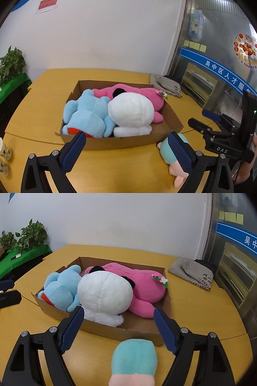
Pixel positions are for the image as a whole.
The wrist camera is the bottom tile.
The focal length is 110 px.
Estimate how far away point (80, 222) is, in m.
0.91
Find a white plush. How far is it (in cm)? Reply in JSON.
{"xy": [103, 293], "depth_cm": 26.4}
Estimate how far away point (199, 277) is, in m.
0.52
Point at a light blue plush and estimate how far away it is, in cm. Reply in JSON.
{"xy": [61, 288], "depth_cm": 31.5}
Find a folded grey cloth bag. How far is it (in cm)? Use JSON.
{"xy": [194, 273], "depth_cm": 55.3}
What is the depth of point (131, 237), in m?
0.89
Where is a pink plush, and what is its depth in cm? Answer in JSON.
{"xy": [144, 284], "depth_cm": 35.9}
